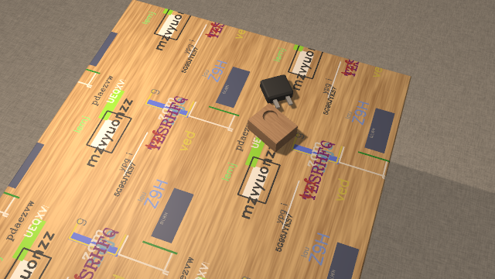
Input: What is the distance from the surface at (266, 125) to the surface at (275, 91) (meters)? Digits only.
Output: 0.075
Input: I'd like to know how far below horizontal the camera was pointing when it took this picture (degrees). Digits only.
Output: 57
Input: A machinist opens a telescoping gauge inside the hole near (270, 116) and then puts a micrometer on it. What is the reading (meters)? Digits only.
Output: 0.024
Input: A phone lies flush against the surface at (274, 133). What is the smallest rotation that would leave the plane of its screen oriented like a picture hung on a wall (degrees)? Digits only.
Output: 90
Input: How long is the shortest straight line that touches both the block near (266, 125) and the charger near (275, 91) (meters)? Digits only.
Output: 0.009
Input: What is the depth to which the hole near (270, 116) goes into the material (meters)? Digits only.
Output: 0.005
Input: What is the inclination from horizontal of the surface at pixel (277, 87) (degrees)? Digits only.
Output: 0
